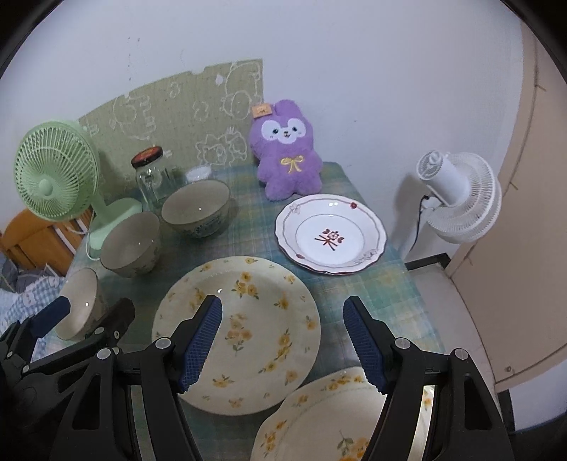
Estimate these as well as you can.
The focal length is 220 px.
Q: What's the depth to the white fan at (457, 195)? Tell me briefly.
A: About 44.2 centimetres.
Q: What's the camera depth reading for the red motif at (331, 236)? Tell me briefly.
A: It's 35.8 centimetres away.
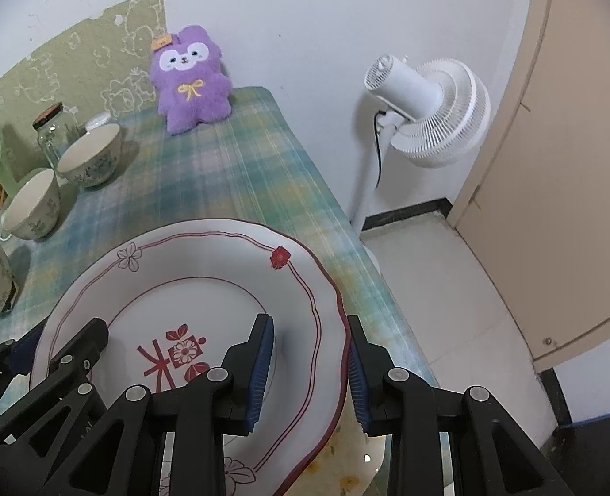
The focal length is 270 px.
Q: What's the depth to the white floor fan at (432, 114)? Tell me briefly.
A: About 49.3 centimetres.
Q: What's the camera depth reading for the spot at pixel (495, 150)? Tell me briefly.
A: It's 83.7 centimetres away.
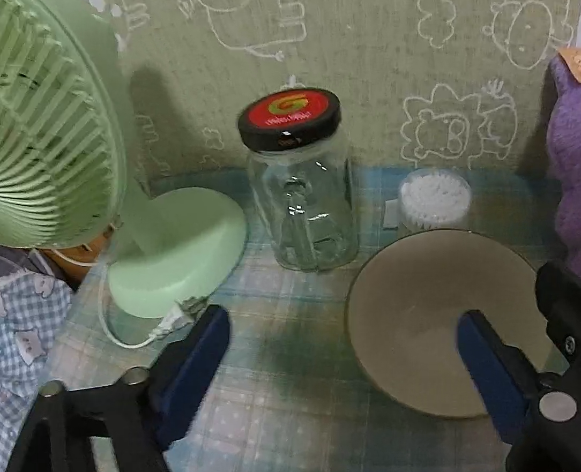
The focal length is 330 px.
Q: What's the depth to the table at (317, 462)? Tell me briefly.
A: About 18.2 centimetres.
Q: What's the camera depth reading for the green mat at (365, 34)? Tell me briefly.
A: It's 24.9 centimetres away.
